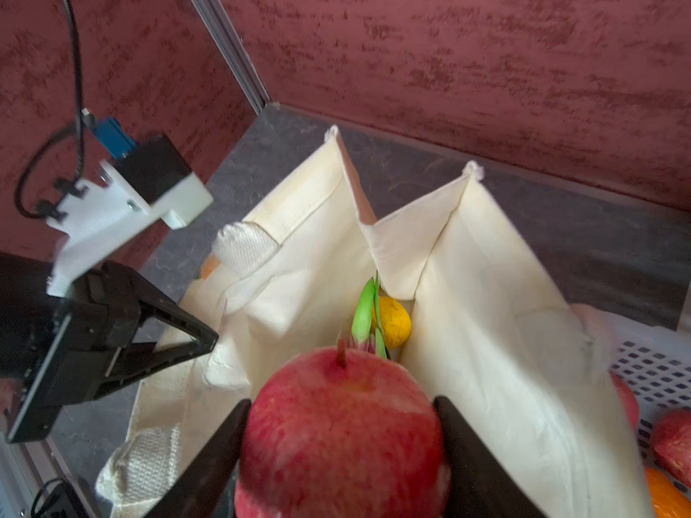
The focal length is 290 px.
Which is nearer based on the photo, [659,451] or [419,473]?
[419,473]

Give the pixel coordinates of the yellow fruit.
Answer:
[394, 320]

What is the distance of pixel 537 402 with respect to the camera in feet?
0.451

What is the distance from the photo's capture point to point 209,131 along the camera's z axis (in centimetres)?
63.5

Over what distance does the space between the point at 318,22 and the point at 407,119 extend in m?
0.205

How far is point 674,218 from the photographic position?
1.248 ft

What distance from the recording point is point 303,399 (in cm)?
7.3

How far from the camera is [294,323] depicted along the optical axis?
0.267 m

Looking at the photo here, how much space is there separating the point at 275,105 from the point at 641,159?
25.64 inches

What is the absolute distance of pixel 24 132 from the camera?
40.3 centimetres

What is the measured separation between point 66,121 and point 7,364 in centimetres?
47.4

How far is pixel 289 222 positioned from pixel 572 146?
0.421 m

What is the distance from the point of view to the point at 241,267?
0.713ft

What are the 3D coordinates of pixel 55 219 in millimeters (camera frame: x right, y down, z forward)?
(-162, -21, 157)

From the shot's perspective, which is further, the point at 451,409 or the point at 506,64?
the point at 506,64

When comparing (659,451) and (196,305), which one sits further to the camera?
(659,451)

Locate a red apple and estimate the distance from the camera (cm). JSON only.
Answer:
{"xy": [340, 447], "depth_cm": 6.6}

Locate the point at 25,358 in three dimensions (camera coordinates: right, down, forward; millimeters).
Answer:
(-160, 46, 142)

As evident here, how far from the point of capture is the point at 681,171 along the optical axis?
360mm
